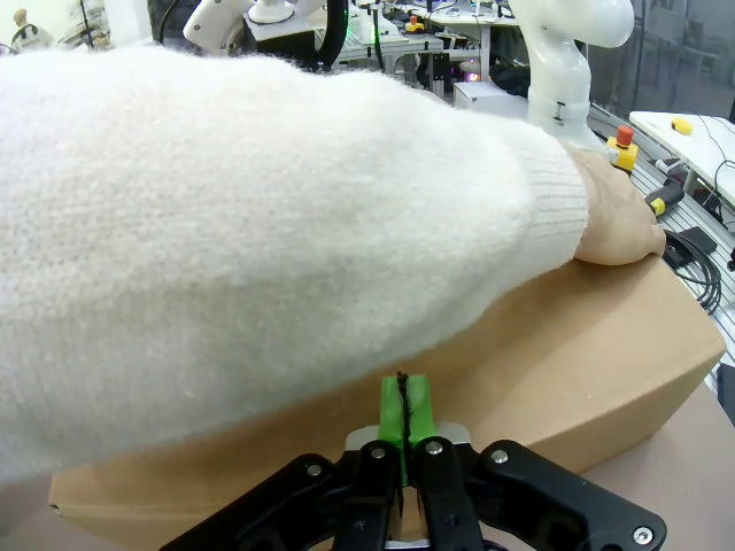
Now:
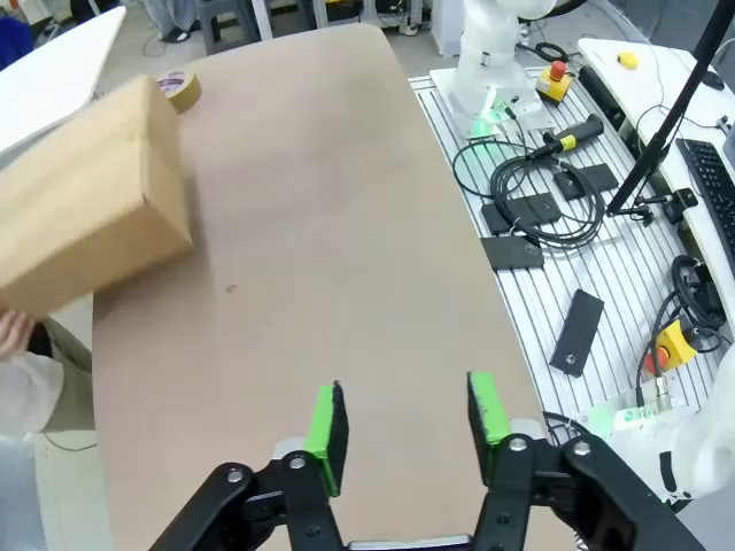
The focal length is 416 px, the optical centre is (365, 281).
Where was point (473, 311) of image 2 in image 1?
hidden
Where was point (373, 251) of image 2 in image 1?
hidden
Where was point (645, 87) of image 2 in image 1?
[707, 148]
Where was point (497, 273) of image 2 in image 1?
hidden
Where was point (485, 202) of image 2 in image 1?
hidden
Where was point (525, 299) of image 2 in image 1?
hidden
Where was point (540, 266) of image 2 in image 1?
hidden
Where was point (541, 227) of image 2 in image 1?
hidden
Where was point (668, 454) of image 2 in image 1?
out of view
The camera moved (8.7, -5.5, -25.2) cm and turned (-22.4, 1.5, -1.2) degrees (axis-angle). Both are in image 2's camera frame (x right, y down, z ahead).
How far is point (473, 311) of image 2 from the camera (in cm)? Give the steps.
Match in image 1: hidden, so can't triangulate
Depth by eye: about 53.0 cm
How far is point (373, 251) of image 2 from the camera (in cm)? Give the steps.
Match in image 1: hidden, so can't triangulate
Depth by eye: about 57.0 cm
